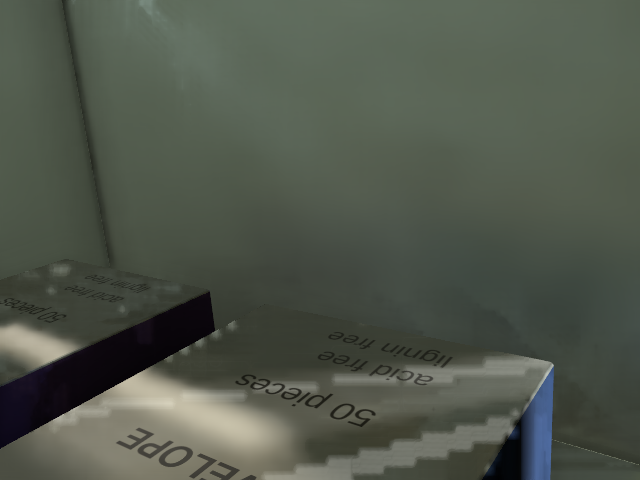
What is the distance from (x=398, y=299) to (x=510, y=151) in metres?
0.10

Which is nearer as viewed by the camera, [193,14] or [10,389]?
[10,389]

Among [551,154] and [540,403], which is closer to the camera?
[540,403]

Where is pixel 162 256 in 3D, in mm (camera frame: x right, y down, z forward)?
(-119, 12, 458)

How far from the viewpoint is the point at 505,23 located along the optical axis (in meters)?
0.27

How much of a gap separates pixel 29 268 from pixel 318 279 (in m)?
0.23

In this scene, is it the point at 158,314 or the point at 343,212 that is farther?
the point at 343,212

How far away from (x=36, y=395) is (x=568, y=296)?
232mm

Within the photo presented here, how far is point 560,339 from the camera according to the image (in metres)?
0.29

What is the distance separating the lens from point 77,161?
1.537 feet

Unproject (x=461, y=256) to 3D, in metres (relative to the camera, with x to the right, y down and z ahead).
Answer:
(0.072, 0.008, 0.308)

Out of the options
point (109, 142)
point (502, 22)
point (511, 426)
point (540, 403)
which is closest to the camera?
point (511, 426)

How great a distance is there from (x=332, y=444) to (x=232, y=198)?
24.7cm

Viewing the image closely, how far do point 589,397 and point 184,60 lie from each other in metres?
0.30

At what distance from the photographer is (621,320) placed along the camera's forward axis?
0.27m

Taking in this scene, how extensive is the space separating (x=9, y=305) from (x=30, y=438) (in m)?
0.14

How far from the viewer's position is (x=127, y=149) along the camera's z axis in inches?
17.66

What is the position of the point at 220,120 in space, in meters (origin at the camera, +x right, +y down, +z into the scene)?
(-0.063, -0.076, 0.384)

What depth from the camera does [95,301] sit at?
30.2cm

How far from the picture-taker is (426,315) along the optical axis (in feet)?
1.08

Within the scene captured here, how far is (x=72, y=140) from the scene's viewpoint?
46.3 centimetres

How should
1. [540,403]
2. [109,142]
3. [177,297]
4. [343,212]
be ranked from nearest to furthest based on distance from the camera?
1. [540,403]
2. [177,297]
3. [343,212]
4. [109,142]

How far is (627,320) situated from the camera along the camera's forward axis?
0.27m
